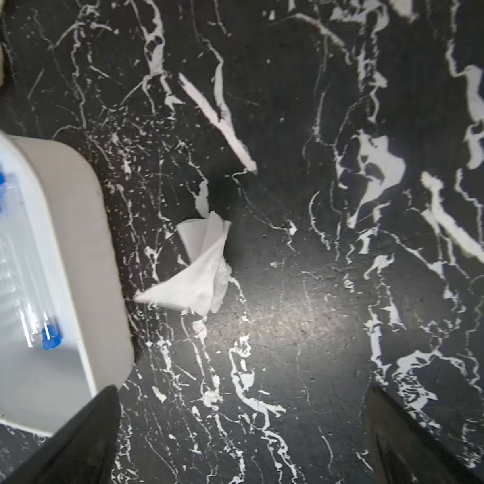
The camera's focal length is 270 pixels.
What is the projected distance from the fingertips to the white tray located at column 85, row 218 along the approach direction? 12.9 cm
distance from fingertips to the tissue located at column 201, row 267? 13.8 cm
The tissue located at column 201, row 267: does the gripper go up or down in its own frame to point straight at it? down
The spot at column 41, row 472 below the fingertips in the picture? yes
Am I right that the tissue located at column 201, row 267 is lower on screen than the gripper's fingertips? no
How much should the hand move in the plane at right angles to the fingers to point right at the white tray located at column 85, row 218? left by 12.1 cm / up by 1.3 cm
